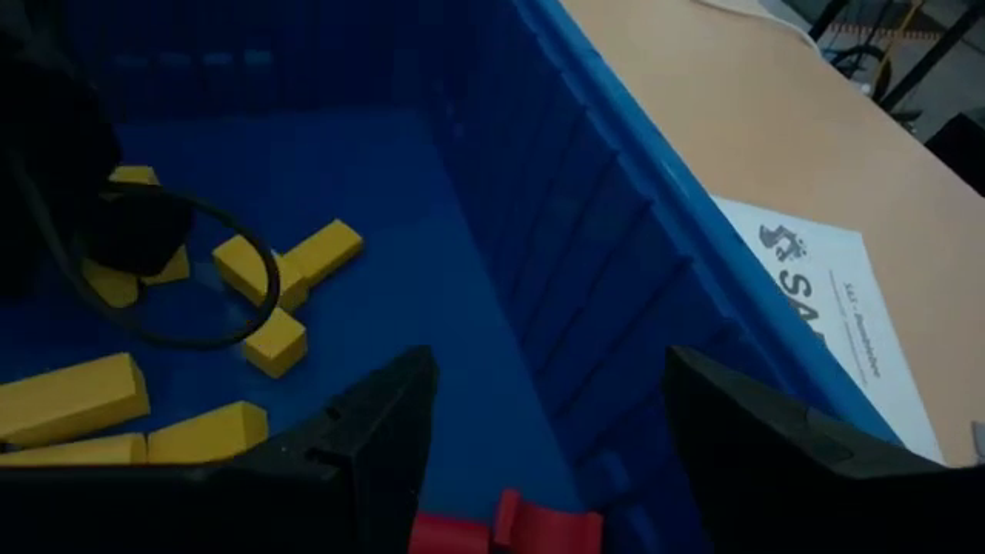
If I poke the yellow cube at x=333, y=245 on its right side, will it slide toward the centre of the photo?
no
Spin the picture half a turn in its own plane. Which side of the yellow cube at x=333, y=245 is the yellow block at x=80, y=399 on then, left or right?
right
